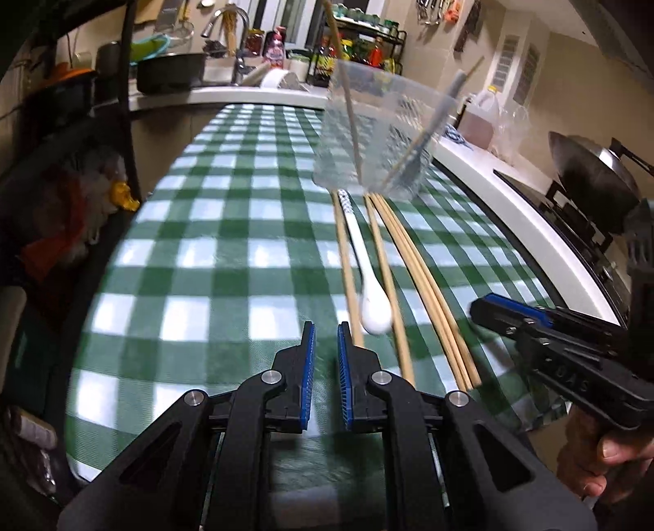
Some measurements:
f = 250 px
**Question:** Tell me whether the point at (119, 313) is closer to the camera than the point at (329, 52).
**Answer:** yes

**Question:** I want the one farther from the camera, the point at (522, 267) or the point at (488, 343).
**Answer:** The point at (522, 267).

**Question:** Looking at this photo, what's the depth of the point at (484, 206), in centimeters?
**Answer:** 36.7 cm.

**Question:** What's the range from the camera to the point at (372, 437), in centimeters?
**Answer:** Depth: 11.0 cm.

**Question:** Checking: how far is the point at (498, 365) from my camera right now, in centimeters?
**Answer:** Estimated at 15.7 cm.

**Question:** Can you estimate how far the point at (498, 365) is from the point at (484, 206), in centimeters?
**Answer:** They're about 31.0 cm apart.

